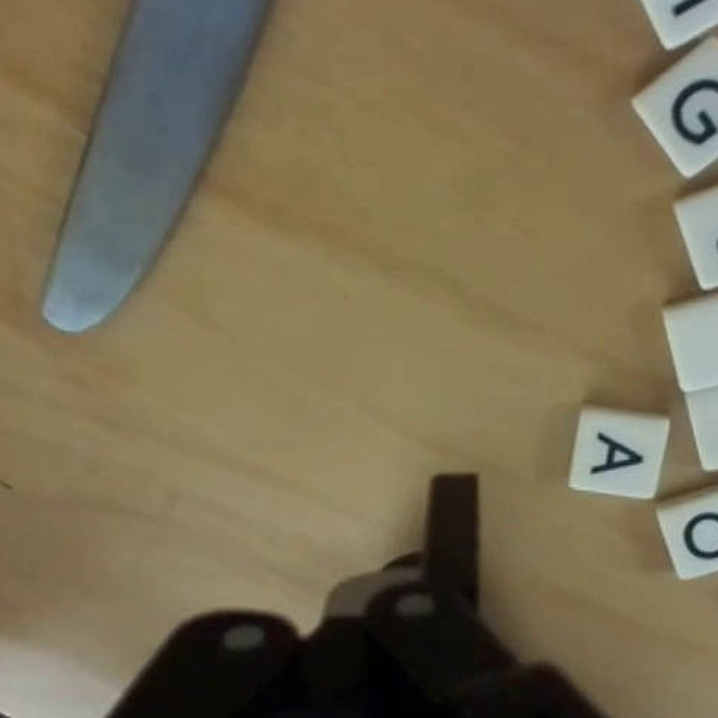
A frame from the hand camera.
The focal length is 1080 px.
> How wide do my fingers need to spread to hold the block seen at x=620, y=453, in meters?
About 0.019 m.
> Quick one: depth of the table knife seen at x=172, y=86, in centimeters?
About 20.0 cm.
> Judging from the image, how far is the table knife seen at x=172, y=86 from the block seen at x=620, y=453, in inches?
About 4.5 in.
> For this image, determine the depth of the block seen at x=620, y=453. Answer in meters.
About 0.226 m.
